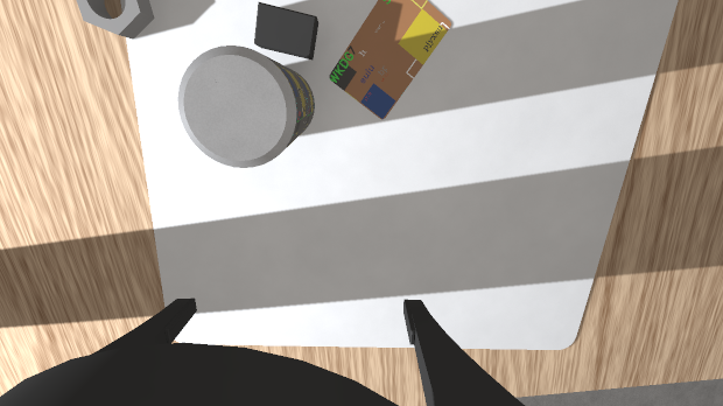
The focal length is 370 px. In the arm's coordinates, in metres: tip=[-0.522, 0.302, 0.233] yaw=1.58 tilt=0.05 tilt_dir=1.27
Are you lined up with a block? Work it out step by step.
Block: pixel (286, 30)
Going straight down, the gripper lands at: (326, 170)
Error right in the image: about -0.023 m
Error up in the image: about 0.100 m
Image right, in the arm's axes = (cos(yaw), sin(yaw)) = (cos(1.58), sin(1.58)) = (-0.009, 1.000)
Image up, in the arm's axes = (-sin(yaw), cos(yaw)) = (-1.000, -0.009)
Move = error right * image right + error up * image up = -0.023 * (-0.009, 1.000) + 0.100 * (-1.000, -0.009) = (-0.100, -0.024) m
Target = tip + move = (-0.522, 0.302) + (-0.100, -0.024) = (-0.622, 0.278) m
Length of the move = sqrt((-0.100)^2 + (-0.024)^2) = 0.103 m
Lined up (within 0.02 m)? 0.103 >= 0.02, so no
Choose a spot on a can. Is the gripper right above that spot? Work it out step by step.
Can: pixel (243, 105)
Going straight down, the gripper lands at: (326, 170)
Error right in the image: about -0.030 m
Error up in the image: about 0.055 m
Image right, in the arm's axes = (cos(yaw), sin(yaw)) = (cos(1.58), sin(1.58)) = (-0.009, 1.000)
Image up, in the arm's axes = (-sin(yaw), cos(yaw)) = (-1.000, -0.009)
Move = error right * image right + error up * image up = -0.030 * (-0.009, 1.000) + 0.055 * (-1.000, -0.009) = (-0.055, -0.030) m
Target = tip + move = (-0.522, 0.302) + (-0.055, -0.030) = (-0.577, 0.272) m
Length of the move = sqrt((-0.055)^2 + (-0.030)^2) = 0.063 m
Lined up (within 0.02 m)? 0.063 >= 0.02, so no
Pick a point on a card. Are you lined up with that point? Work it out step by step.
Card: pixel (390, 48)
Going straight down, the gripper lands at: (326, 170)
Error right in the image: about 0.051 m
Error up in the image: about 0.093 m
Image right, in the arm's axes = (cos(yaw), sin(yaw)) = (cos(1.58), sin(1.58)) = (-0.009, 1.000)
Image up, in the arm's axes = (-sin(yaw), cos(yaw)) = (-1.000, -0.009)
Move = error right * image right + error up * image up = 0.051 * (-0.009, 1.000) + 0.093 * (-1.000, -0.009) = (-0.093, 0.050) m
Target = tip + move = (-0.522, 0.302) + (-0.093, 0.050) = (-0.615, 0.352) m
Length of the move = sqrt((-0.093)^2 + 0.050^2) = 0.106 m
Lined up (within 0.02 m)? 0.106 >= 0.02, so no
